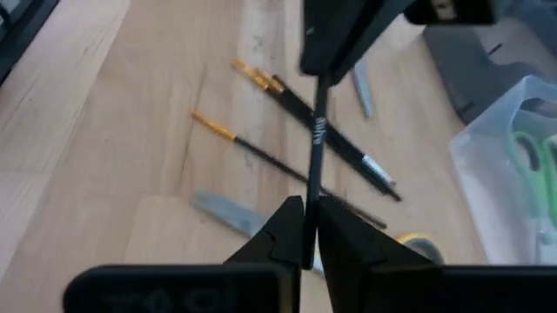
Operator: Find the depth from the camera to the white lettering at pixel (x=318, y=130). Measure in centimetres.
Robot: Depth: 11.0 centimetres.
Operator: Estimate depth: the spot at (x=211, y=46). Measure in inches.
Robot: Roughly 9.6 inches.
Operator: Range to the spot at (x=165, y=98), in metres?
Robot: About 0.202 metres from the camera.
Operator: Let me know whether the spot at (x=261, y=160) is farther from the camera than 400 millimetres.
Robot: no
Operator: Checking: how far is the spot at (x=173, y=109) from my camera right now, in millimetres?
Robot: The depth is 199 millimetres.
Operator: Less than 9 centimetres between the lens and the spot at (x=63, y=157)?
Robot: no
